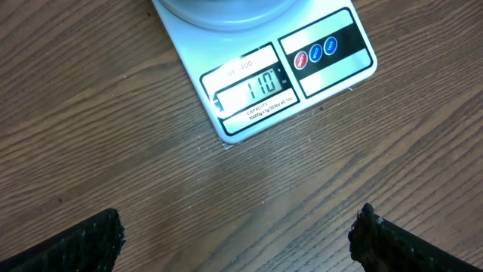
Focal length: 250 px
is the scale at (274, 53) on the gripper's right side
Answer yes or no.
Yes

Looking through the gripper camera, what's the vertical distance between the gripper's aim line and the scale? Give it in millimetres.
up 45

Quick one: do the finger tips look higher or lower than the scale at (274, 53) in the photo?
Lower

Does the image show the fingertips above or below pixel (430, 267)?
Above

